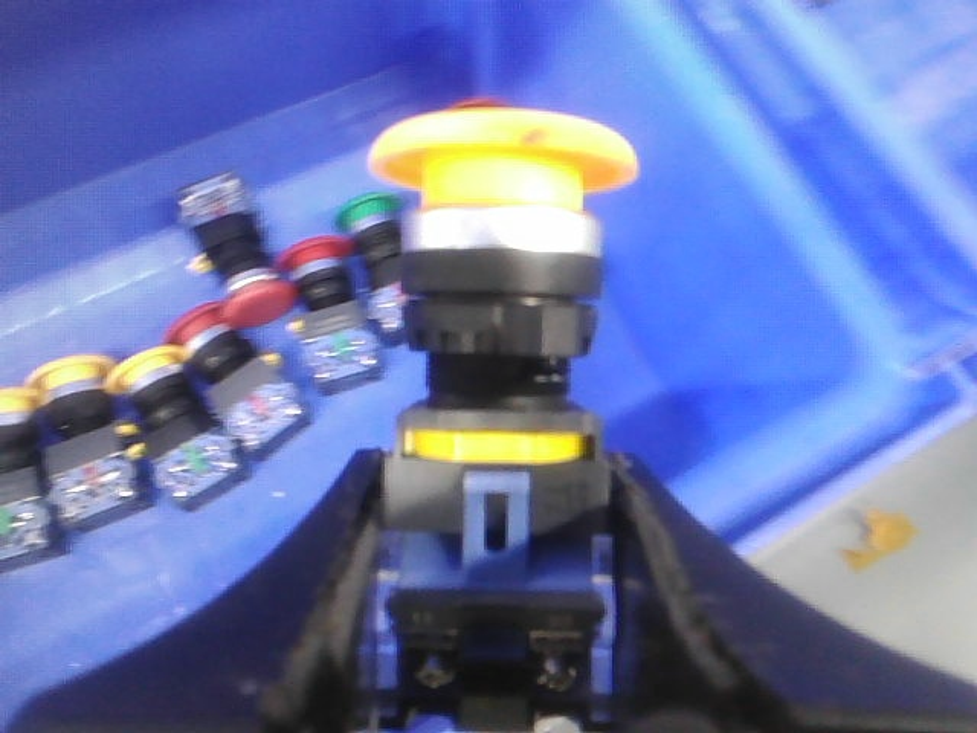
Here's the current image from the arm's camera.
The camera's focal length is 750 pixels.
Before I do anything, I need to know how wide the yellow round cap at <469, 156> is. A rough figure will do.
11 millimetres
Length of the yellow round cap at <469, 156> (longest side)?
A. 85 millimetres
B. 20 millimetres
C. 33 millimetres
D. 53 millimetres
C
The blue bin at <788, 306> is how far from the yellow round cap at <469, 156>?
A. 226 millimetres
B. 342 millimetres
A
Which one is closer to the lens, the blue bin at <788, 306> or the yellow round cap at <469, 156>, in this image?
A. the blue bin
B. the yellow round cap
B
